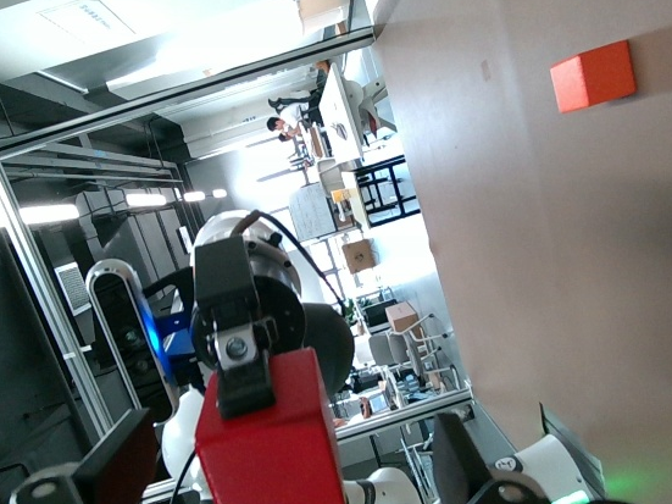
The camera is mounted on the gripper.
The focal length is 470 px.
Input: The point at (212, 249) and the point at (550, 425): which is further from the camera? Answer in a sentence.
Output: The point at (550, 425), it's more distant.
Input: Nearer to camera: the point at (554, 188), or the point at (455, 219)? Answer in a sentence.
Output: The point at (554, 188) is nearer the lens.
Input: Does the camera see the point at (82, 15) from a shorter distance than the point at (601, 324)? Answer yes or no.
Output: No.
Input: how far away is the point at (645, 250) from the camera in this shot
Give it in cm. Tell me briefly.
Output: Roughly 49.4 centimetres from the viewpoint.
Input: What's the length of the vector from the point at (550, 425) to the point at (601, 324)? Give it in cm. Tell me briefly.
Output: Roughly 38.7 centimetres in a straight line.
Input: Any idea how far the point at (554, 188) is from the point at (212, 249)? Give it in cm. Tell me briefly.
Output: About 53.8 centimetres apart.
